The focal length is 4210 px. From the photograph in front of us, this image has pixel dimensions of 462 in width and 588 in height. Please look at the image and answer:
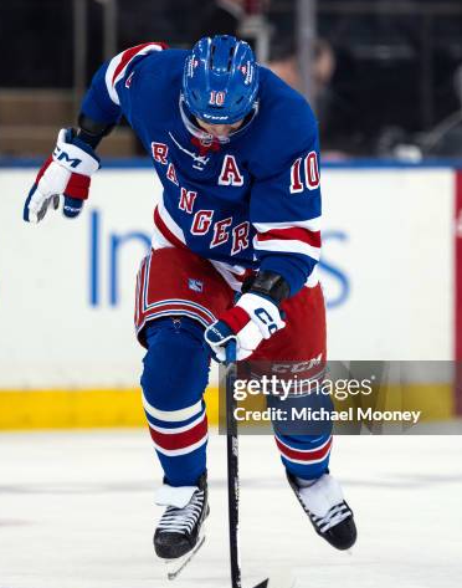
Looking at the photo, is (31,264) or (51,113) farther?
(51,113)

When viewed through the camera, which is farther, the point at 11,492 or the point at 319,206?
the point at 11,492

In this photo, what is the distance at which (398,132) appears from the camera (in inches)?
1022

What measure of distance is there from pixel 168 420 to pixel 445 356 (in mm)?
8644

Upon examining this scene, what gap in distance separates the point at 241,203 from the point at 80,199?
43.3 inches

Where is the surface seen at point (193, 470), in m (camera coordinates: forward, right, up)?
(10.64, -0.10, -0.45)

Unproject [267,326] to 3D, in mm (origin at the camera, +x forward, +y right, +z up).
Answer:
(9774, 85, -75)

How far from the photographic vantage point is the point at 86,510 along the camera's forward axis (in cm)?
1318

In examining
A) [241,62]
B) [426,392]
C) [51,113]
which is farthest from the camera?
[51,113]

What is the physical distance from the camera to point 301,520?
12.8 meters

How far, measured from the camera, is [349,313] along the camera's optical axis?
1883 cm

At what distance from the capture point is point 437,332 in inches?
754

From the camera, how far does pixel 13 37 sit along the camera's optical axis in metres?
25.4

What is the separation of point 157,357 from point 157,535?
438mm

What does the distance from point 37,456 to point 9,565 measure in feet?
18.3

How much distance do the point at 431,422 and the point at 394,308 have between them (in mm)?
3405

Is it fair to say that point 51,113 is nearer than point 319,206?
No

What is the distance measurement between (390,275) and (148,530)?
271 inches

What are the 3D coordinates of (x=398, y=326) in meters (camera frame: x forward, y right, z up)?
(19.03, 0.76, -0.15)

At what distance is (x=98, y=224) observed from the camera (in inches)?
727

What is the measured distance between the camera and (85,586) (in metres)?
10.1

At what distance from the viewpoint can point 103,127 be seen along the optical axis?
11.6m

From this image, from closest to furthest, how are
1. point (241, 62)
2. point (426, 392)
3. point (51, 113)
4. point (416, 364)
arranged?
point (241, 62) → point (426, 392) → point (416, 364) → point (51, 113)
